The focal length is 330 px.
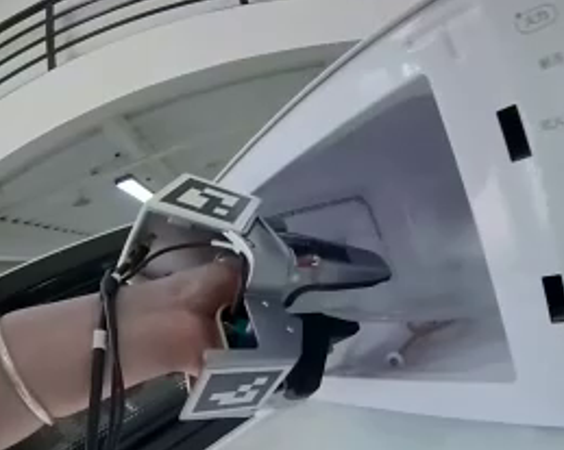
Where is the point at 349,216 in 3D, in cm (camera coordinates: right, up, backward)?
(9.9, 1.5, -50.2)

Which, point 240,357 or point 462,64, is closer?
point 462,64

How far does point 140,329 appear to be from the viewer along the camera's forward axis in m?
0.191

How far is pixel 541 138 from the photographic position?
0.087 metres

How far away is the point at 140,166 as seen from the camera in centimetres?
346.4

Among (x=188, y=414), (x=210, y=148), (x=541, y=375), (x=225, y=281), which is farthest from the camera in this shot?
(x=210, y=148)

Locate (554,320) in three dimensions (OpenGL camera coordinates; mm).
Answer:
(124, -39, -112)

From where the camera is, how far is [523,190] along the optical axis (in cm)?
11.9

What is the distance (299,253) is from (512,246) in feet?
0.509

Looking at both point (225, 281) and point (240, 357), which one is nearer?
point (240, 357)

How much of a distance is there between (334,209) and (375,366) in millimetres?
266

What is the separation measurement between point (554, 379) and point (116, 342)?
0.787 feet

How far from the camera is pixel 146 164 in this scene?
3475 millimetres

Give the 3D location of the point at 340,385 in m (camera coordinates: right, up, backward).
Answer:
(0.045, -0.140, -0.265)

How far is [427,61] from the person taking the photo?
146 millimetres

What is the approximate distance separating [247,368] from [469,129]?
0.519ft

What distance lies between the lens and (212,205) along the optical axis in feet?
0.757

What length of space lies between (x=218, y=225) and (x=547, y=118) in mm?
181

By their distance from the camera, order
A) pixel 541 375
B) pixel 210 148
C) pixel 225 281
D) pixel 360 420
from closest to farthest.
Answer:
pixel 541 375, pixel 225 281, pixel 360 420, pixel 210 148

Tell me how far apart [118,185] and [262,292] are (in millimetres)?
3842

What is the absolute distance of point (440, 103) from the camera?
146mm

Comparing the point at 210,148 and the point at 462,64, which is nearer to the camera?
the point at 462,64

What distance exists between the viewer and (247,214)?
0.752 ft
